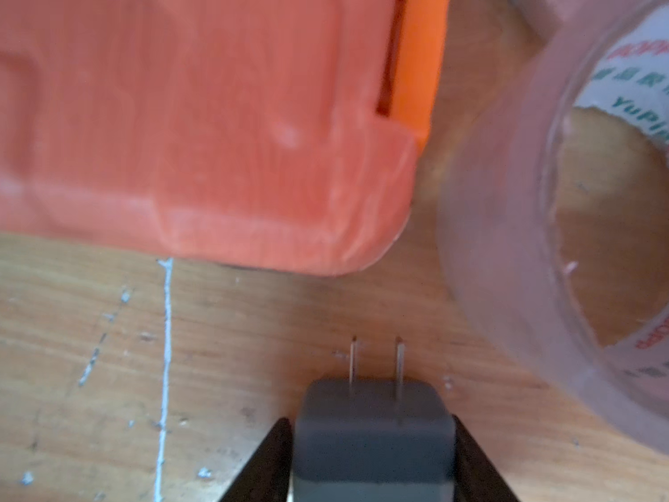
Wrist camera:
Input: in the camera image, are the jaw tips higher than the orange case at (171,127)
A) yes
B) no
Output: B
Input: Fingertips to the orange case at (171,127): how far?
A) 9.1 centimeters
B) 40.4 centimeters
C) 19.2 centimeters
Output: A
